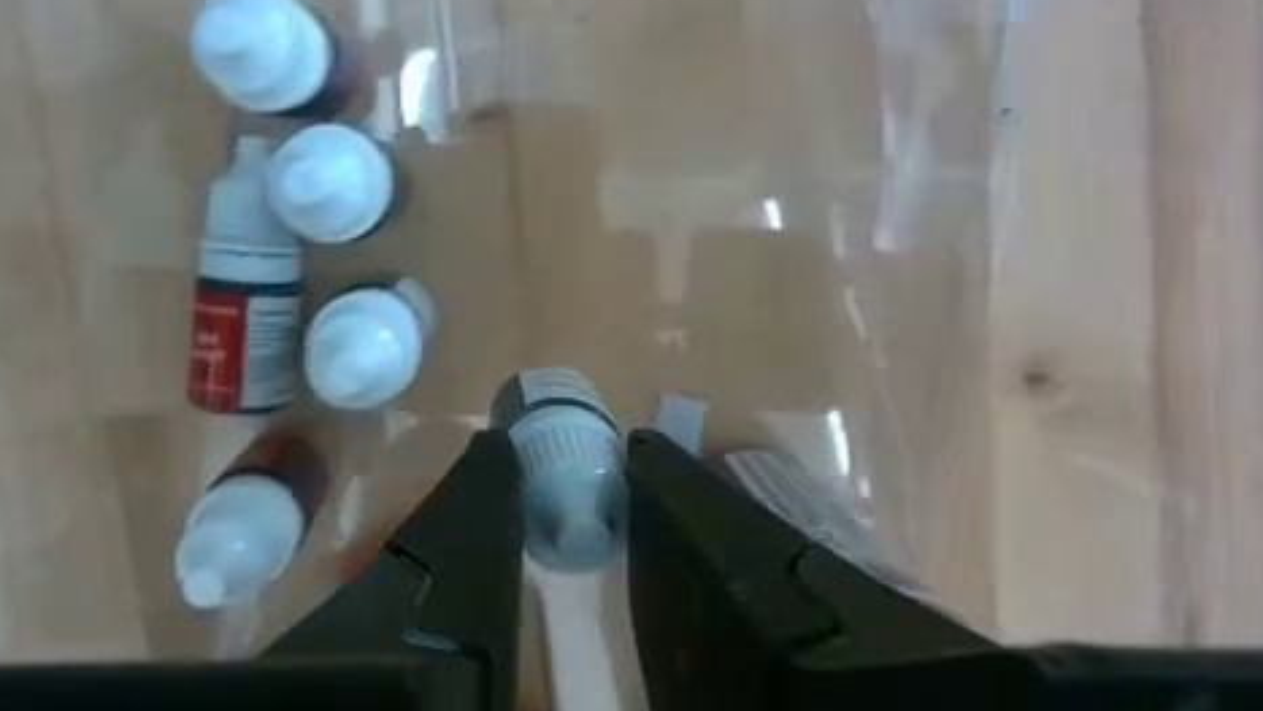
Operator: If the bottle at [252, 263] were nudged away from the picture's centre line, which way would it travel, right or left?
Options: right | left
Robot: left
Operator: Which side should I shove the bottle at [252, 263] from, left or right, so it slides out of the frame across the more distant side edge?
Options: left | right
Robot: left
